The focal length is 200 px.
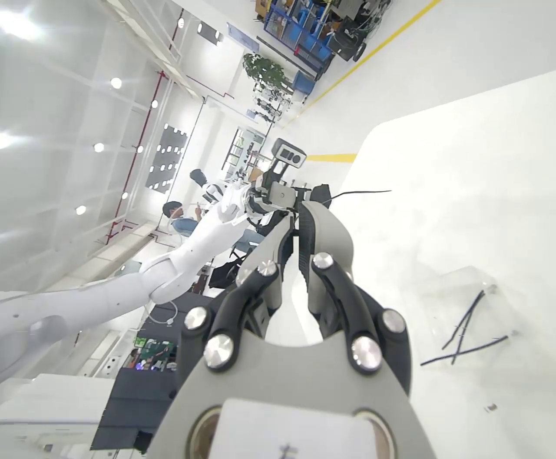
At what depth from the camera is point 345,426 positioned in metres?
0.048

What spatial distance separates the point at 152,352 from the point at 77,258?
3.794 meters

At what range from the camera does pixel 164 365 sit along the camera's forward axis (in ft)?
12.171

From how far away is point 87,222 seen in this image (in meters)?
5.179

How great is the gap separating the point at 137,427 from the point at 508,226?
4903mm

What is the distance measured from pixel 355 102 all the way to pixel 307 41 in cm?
288.9

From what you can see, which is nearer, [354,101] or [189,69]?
[354,101]

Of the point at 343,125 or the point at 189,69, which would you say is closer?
the point at 343,125

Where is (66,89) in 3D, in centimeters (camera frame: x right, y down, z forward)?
(-437.9, -239.6, 368.2)

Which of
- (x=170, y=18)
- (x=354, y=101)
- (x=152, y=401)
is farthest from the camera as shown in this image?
(x=170, y=18)

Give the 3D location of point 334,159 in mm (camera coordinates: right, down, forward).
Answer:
(483, -671, 2364)

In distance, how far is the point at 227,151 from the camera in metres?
6.670

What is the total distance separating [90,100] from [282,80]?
430.2cm

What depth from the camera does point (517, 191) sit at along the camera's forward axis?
0.228m

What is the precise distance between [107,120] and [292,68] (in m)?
4.708

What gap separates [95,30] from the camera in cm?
380.4

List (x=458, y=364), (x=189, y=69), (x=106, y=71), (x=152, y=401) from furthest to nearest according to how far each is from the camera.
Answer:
(x=189, y=69) > (x=106, y=71) > (x=152, y=401) > (x=458, y=364)

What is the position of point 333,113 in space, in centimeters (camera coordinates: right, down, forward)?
(61.8, -159.7, 304.7)

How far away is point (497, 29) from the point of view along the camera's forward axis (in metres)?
1.120

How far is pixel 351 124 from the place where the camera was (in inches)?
92.11

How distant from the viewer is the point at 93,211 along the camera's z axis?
525.3cm

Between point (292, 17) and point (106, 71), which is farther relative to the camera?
point (106, 71)

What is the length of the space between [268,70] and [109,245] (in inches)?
270.10
